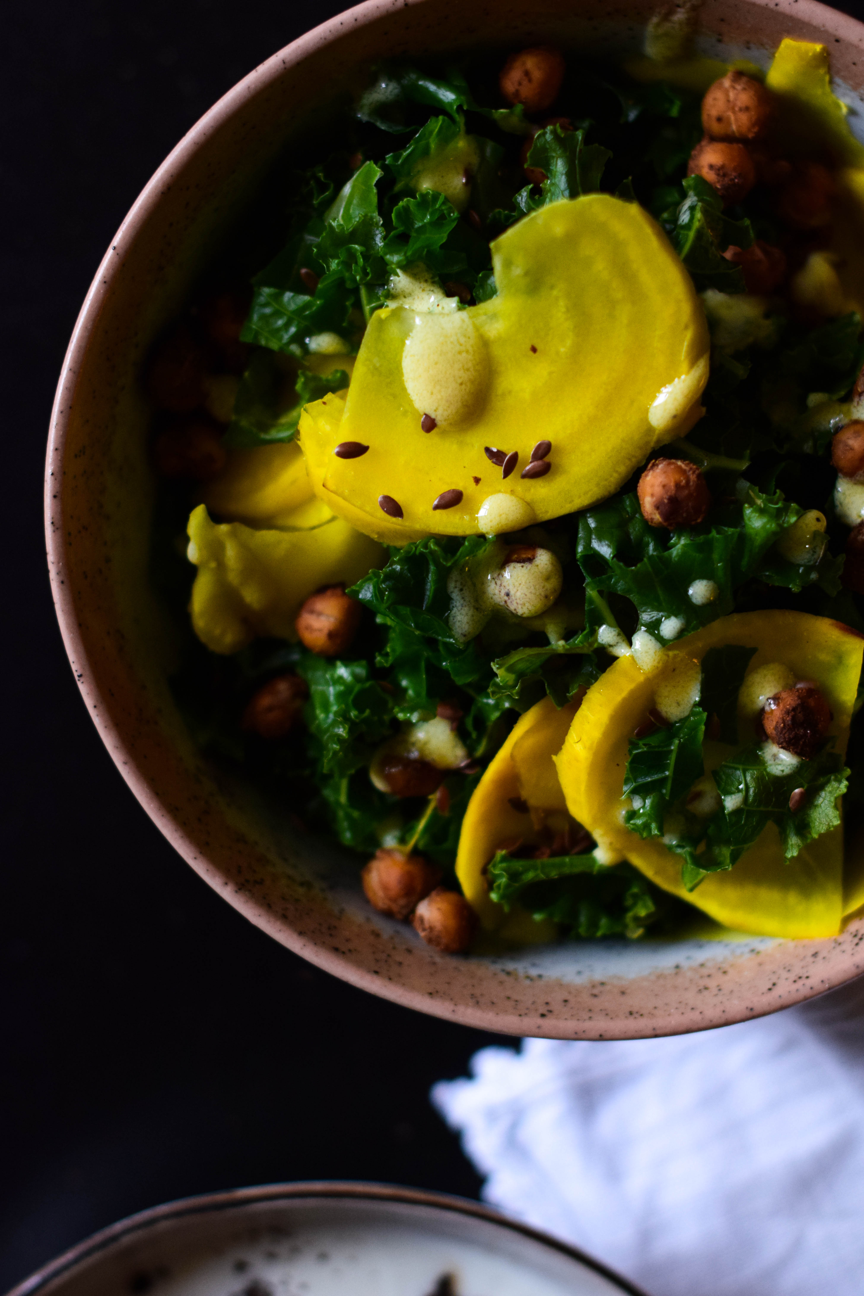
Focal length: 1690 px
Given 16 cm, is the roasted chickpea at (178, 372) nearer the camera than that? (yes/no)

No

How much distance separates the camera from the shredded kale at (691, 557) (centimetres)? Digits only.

23.0

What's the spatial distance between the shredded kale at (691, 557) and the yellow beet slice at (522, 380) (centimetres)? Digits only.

3.4

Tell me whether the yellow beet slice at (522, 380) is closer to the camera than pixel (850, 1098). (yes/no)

Yes

